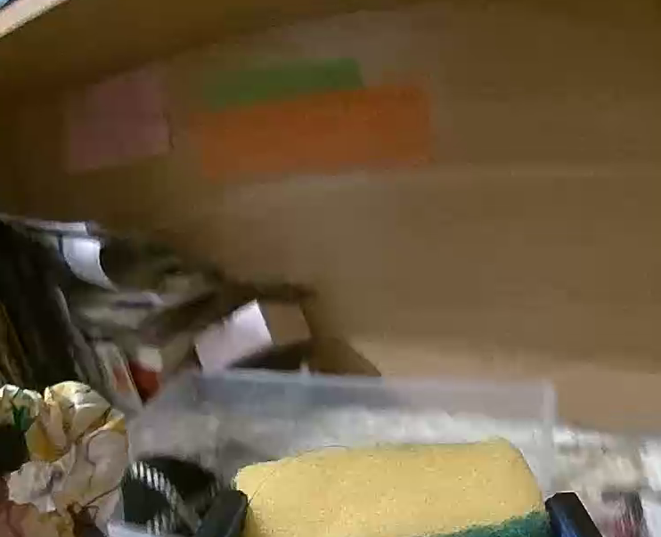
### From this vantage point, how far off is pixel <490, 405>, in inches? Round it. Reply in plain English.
The distance from the camera to pixel <490, 405> is 12 inches.

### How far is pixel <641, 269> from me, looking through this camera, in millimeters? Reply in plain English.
In this image, the depth of pixel <641, 269> is roughly 357 millimeters.

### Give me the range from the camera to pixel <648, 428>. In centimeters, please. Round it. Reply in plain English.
Measured from the camera, pixel <648, 428> is 38 centimeters away.

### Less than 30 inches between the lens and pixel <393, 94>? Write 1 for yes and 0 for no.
1

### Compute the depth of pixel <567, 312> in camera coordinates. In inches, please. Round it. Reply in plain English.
In camera coordinates, pixel <567, 312> has a depth of 15 inches.

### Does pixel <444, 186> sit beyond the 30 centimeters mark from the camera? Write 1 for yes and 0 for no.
1

